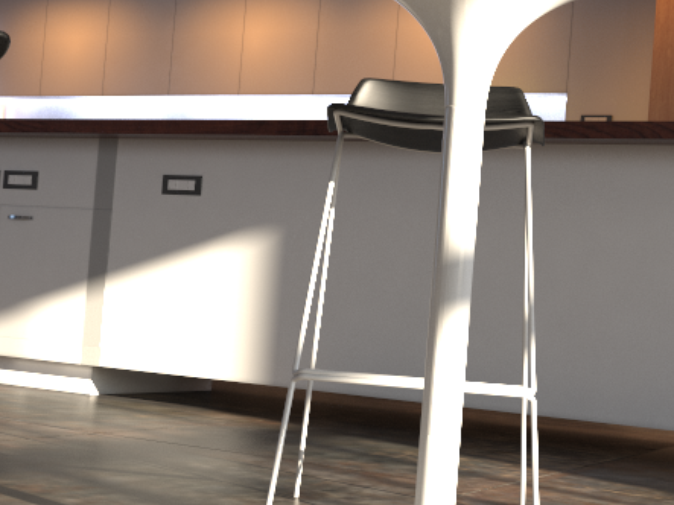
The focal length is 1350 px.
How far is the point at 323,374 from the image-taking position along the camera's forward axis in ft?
7.40

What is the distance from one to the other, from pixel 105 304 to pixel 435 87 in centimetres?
239

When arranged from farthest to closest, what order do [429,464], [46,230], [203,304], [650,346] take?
1. [46,230]
2. [203,304]
3. [650,346]
4. [429,464]

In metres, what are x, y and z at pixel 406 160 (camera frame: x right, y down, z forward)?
(0.22, -0.29, 4.21)

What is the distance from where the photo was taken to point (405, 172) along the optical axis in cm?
421

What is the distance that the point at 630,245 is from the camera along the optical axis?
386cm

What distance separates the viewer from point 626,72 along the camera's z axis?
664 centimetres

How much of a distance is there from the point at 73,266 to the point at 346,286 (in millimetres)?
1095

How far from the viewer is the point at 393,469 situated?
3.25 meters

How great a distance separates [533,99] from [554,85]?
31 centimetres

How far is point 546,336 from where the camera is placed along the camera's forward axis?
13.0ft

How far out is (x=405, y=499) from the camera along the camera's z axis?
108 inches

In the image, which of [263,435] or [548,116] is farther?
[548,116]

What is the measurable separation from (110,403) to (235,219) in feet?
2.43

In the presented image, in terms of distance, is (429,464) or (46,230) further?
(46,230)

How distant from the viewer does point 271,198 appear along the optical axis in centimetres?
443

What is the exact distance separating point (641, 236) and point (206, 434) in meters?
1.35

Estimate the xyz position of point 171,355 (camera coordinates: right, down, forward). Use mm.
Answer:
(-563, 349, 4573)

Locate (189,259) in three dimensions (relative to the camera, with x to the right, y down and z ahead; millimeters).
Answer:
(-500, 24, 4567)

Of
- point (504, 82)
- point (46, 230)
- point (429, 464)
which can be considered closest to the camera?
point (429, 464)

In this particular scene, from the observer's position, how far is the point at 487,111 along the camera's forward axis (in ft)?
8.45

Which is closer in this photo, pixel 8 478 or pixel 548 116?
pixel 8 478

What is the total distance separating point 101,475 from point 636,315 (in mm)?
1745
